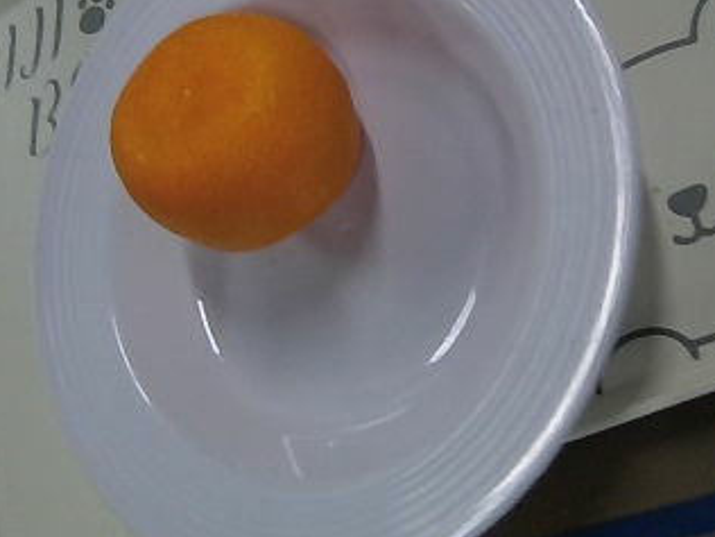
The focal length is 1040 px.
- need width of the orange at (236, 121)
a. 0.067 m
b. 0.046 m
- a
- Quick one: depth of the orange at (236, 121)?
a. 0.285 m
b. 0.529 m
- a
